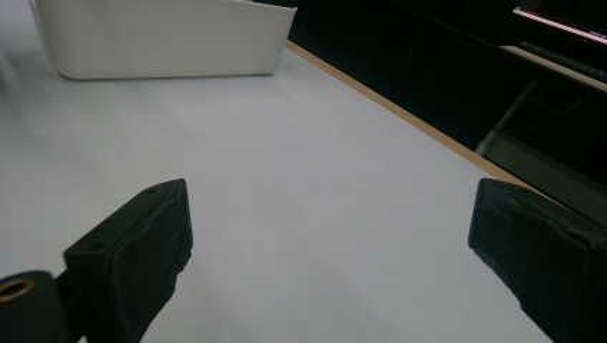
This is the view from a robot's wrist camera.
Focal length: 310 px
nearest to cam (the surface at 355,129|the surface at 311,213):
The surface at 311,213.
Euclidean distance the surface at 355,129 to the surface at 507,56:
853 mm.
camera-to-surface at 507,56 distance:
958 mm.
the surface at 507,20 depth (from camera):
1454 mm.
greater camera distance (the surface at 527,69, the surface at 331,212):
The surface at 527,69.
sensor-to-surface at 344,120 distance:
408 mm.
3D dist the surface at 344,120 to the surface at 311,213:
191 mm.
